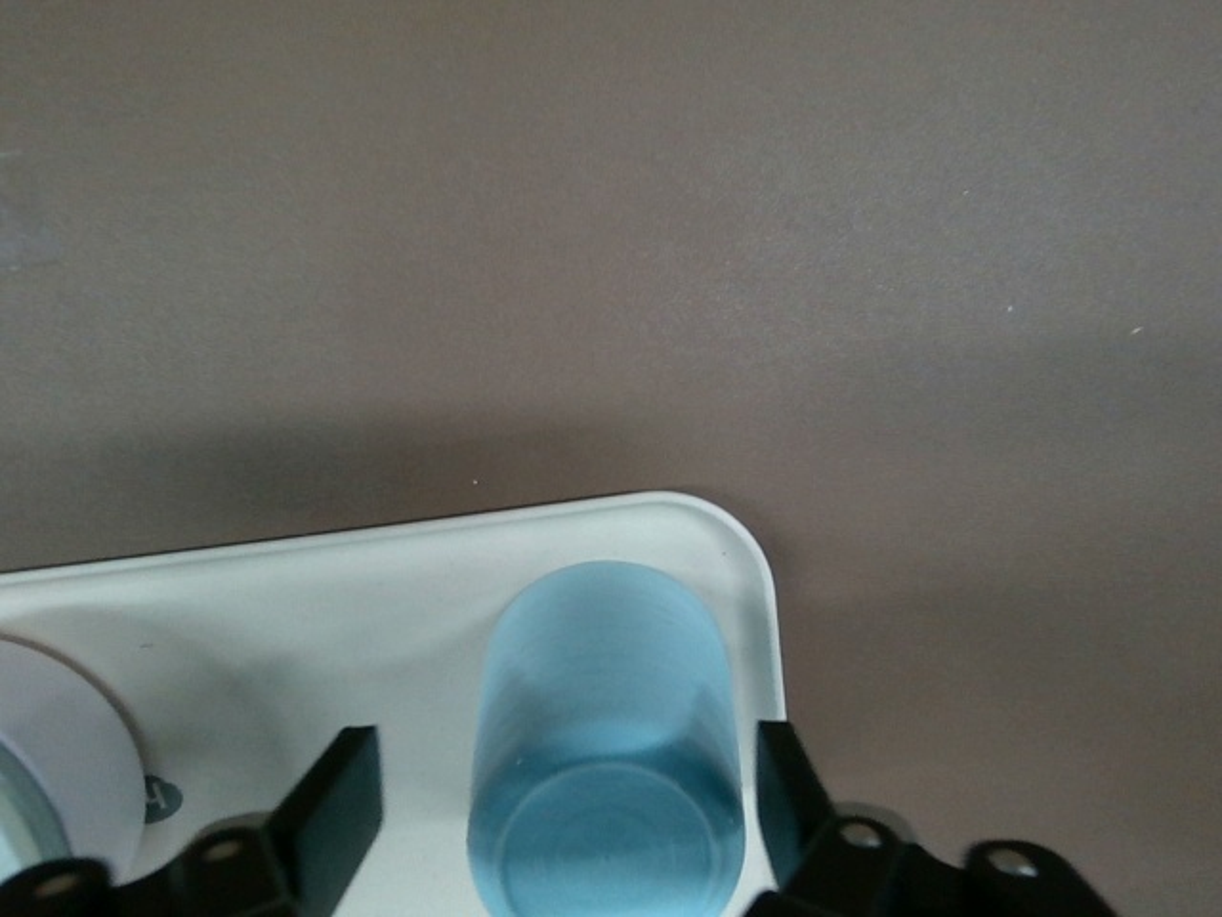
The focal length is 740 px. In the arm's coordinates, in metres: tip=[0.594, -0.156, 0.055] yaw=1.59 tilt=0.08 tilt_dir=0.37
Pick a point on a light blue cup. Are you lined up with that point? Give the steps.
Light blue cup: at (608, 788)
Spot straight below the gripper: (570, 746)
Error right in the picture ≈ 0.008 m
Error up in the picture ≈ 0.010 m (measured in the arm's xy plane; from this camera angle, the point appears below the landing spot)
Picture right, in the arm's axes = (cos(yaw), sin(yaw)) = (cos(1.59), sin(1.59)) = (-0.019, 1.000)
Picture up, in the arm's axes = (-sin(yaw), cos(yaw)) = (-1.000, -0.019)
Move = error right × picture right + error up × picture up = 0.008 × (-0.019, 1.000) + 0.010 × (-1.000, -0.019) = (-0.010, 0.008) m
Goal = tip + move = (0.594, -0.156) + (-0.010, 0.008) = (0.584, -0.148) m
Distance to move = √((-0.010)² + 0.008²) = 0.013 m
Lined up (within 0.02 m)? 0.013 < 0.02, so yes
